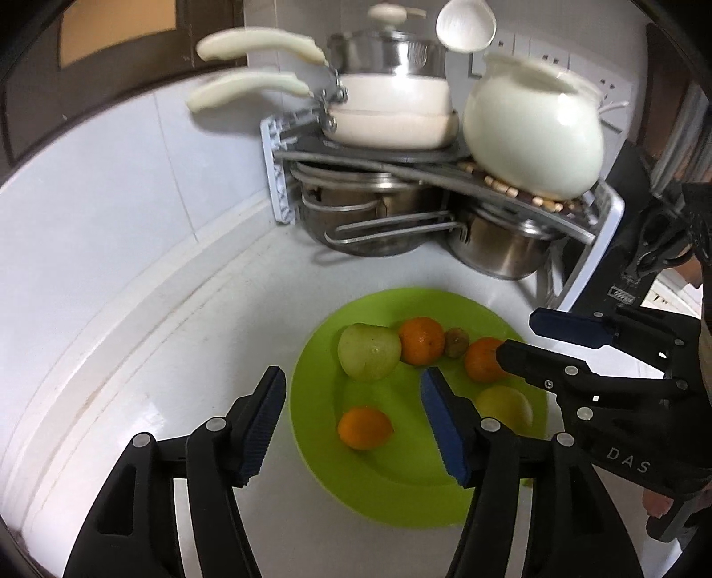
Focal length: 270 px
Q1. Checking: how far is the small orange seen at (x=364, y=428) from my camera right now in cm? No need to be exact. Format: JSON
A1. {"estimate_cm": 17}

Q2. What is the distance between pixel (x=234, y=326) and pixel (x=389, y=402), measured point to point in cm? No need to be exact. Format: JSON
A2. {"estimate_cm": 18}

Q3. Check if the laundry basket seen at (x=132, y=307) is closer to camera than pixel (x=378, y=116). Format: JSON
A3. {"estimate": null}

Q4. Is pixel (x=374, y=380) or is the white tabletop seen at (x=187, y=356) the farther one from the camera? Format: JSON
A4. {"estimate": "white tabletop seen at (x=187, y=356)"}

Q5. distance from camera to the green plate seen at (x=400, y=484) in cm? No need to be exact. Format: JSON
A5. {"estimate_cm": 16}

